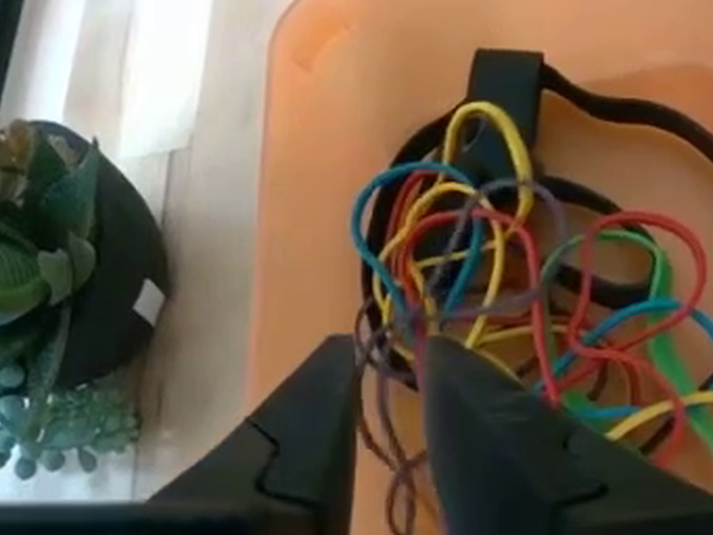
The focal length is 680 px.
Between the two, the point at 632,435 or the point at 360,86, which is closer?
the point at 632,435

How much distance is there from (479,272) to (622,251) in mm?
42

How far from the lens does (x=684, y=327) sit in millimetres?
181

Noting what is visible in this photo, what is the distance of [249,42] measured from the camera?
0.941 feet

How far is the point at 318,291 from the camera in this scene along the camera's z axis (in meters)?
0.194

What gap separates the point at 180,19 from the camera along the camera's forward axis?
31.0cm

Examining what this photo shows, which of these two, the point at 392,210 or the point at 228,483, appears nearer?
the point at 228,483

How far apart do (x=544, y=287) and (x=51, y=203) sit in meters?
0.144

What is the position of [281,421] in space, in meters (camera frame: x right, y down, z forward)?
(-0.008, 0.017, 0.075)

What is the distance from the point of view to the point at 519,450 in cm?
6.9

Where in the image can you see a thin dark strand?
(379, 412)

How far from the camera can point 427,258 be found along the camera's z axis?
19.7cm

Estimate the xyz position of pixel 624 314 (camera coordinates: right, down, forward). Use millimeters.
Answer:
(66, 11, 171)

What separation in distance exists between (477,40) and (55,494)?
0.758 ft

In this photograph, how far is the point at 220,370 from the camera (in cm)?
24.8

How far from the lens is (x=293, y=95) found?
0.196 meters

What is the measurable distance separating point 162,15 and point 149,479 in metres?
0.211

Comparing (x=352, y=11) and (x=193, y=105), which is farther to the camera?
(x=193, y=105)
